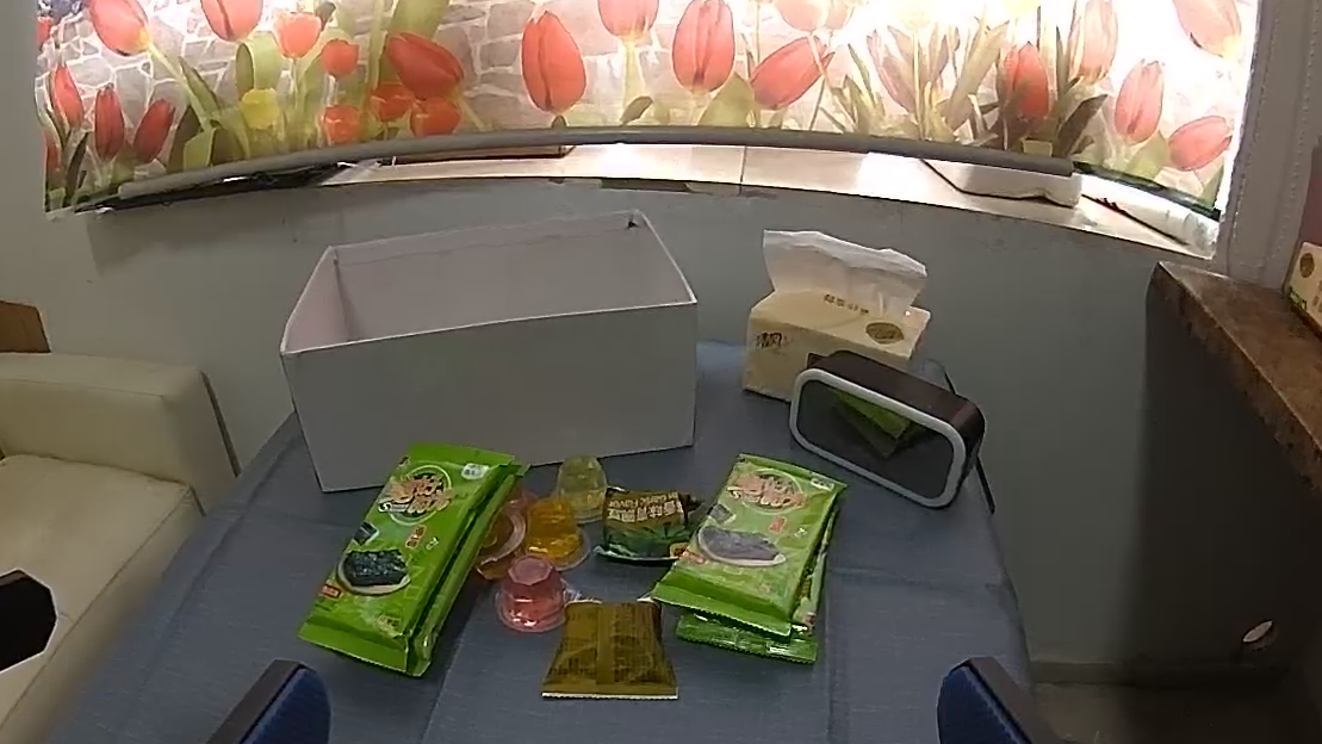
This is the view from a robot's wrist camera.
Q: Determine if the large green seaweed pack sits right or left of the brown-gold packet in the picture.
A: Left
Q: In terms of width, is the brown-gold packet smaller than 9 cm? True or false?
A: True
